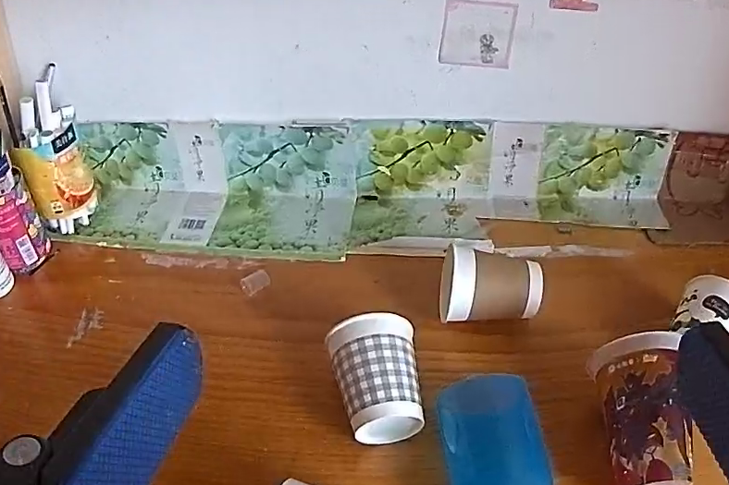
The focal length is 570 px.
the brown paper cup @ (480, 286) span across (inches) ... 2.3
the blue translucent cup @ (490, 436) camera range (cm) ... 35.3
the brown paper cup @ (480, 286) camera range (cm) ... 47.5
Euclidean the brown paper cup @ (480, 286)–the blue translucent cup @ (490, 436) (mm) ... 146
